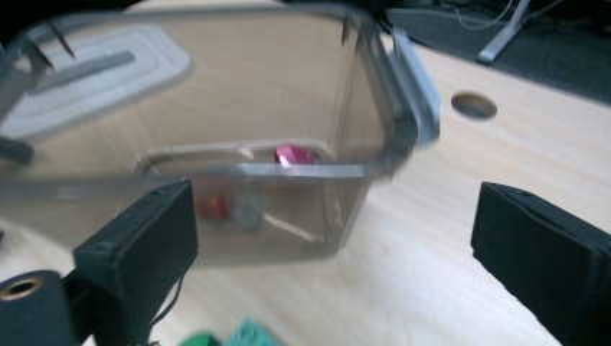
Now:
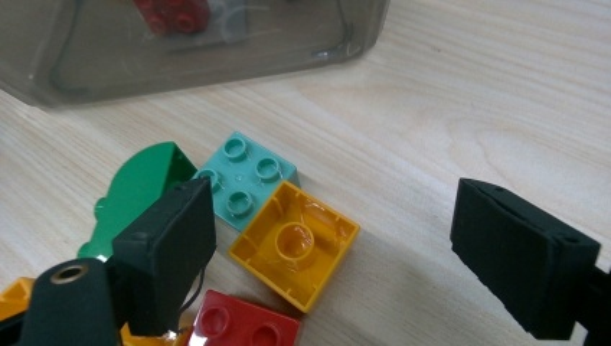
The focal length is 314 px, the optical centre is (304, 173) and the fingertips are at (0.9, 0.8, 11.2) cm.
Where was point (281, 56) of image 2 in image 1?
[282, 248]
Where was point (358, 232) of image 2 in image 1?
out of view
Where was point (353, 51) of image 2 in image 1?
[331, 246]
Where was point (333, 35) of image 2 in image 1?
[319, 227]
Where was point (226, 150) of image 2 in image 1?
[241, 335]
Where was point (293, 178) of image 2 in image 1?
out of view
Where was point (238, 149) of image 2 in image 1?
[249, 335]
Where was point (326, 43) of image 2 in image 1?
[313, 239]
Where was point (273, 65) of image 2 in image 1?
[276, 256]
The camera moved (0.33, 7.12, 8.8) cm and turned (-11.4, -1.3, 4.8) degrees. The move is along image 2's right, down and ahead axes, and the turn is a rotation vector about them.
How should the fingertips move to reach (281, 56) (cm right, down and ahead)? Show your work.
Same point in image 1: (282, 248)
Lens distortion: small
Without the rotation = (282, 248) rotated by (11.4, 1.3, -4.8) degrees = (293, 185)
Shift in y = 185 - 56 = 129 px
Pixels from centre = 185 - 173 = 12 px
Depth = (focal length * move down - pixels from centre * move ahead) / shift = (314 * 7.12 - 12 * 8.8) / 129 = (2235.68 - 105.6) / 129 = 2130.08 / 129 = 16.5 cm
Right of the camera = (x - centre x) * depth / focal length = (281 - 304) * 16.5 / 314 = -1.2 cm
Down from the camera = (y - centre y) * depth / focal length = (56 - 173) * 16.5 / 314 = -6.1 cm
From the fingertips = (right, down, depth) - fingertips = (-1.2, -6.1, 16.5) - (0.9, 0.8, 11.2) = (-2.1, -6.9, 5.3) cm
If I closed now, would that point be between the fingertips? no
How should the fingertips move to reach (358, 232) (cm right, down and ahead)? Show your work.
Same point in image 1: out of view, so can't triangulate
Depth by eye ~ 12.4 cm
Right of the camera = (x - centre x) * depth / focal length = (358 - 304) * 12.4 / 314 = 2.1 cm
Down from the camera = (y - centre y) * depth / focal length = (232 - 173) * 12.4 / 314 = 2.3 cm
From the fingertips = (right, down, depth) - fingertips = (2.1, 2.3, 12.4) - (0.9, 0.8, 11.2) = (1.2, 1.5, 1.2) cm
If I closed now, would that point be between the fingertips? maybe
